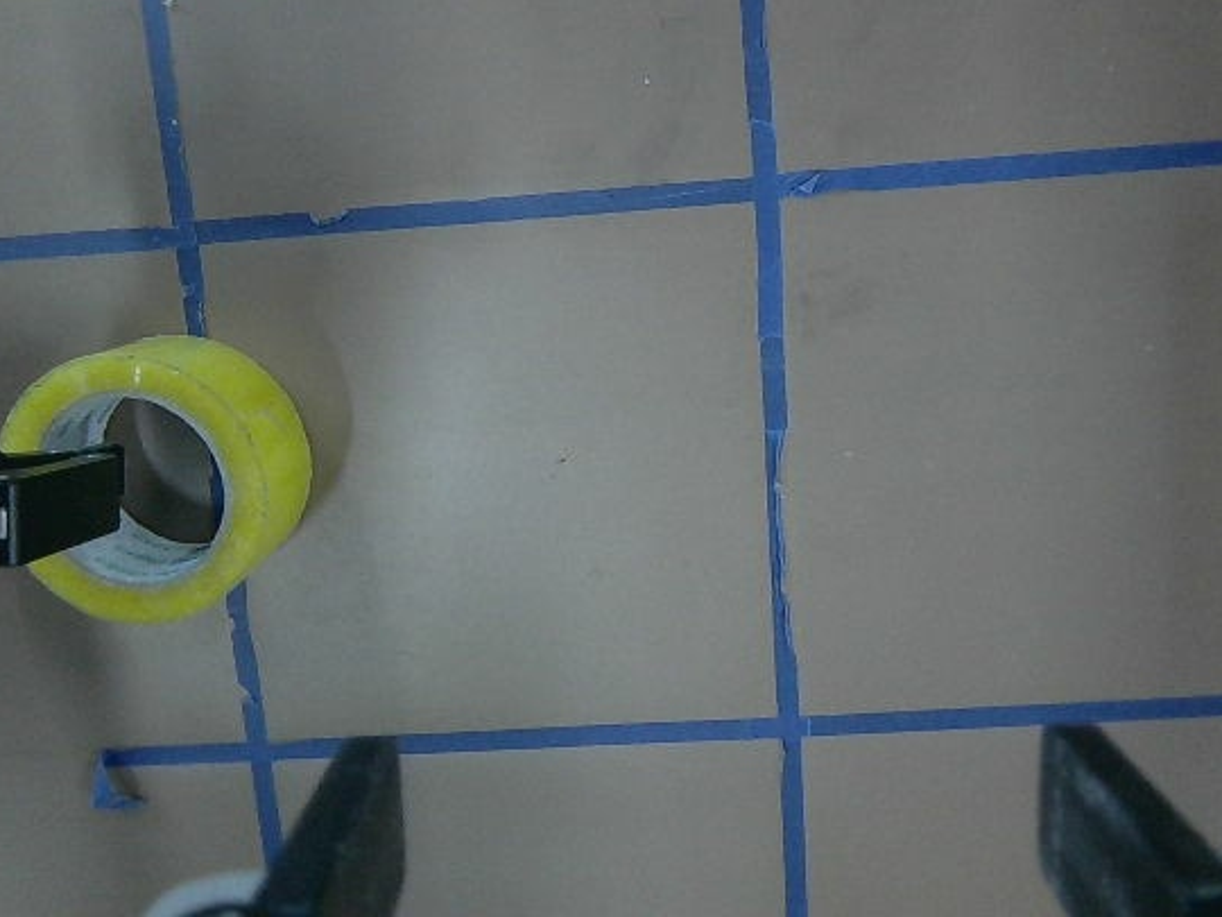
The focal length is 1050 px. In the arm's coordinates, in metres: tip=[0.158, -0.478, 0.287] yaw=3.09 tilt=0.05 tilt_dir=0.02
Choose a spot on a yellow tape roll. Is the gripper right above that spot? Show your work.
Yellow tape roll: pixel (136, 576)
Going straight down, the gripper lands at: (699, 429)
Offset right in the image ≈ -0.233 m
Offset up in the image ≈ -0.052 m
Image right, in the arm's axes = (cos(yaw), sin(yaw)) = (cos(3.09), sin(3.09)) = (-0.999, 0.052)
Image up, in the arm's axes = (-sin(yaw), cos(yaw)) = (-0.052, -0.999)
Move = offset right · image right + offset up · image up = -0.233 · (-0.999, 0.052) + (-0.052) · (-0.052, -0.999) = (0.235, 0.040) m
Target = tip + move = (0.158, -0.478) + (0.235, 0.040) = (0.393, -0.438) m
Length of the move = √(0.235² + 0.040²) = 0.238 m
Lined up (within 0.02 m)? 0.238 ≥ 0.02, so no
